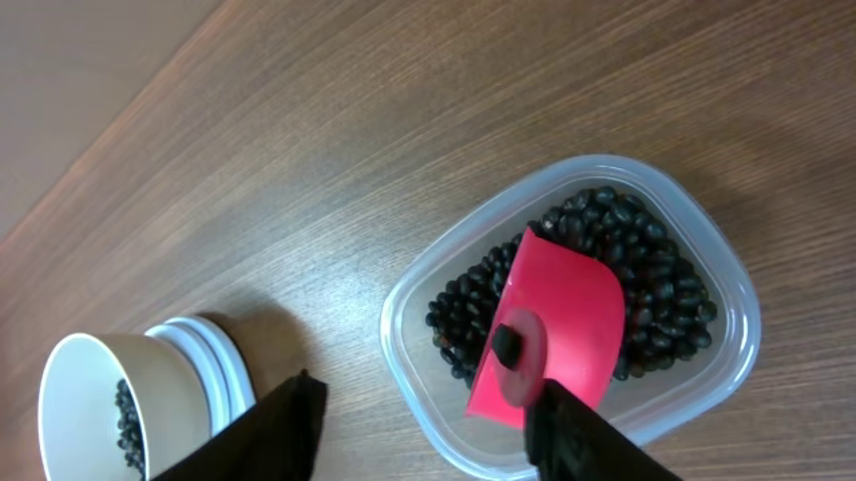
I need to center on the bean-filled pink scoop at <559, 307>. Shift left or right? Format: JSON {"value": "right"}
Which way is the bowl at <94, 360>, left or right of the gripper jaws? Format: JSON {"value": "left"}
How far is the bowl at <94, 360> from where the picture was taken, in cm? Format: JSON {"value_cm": 38.1}
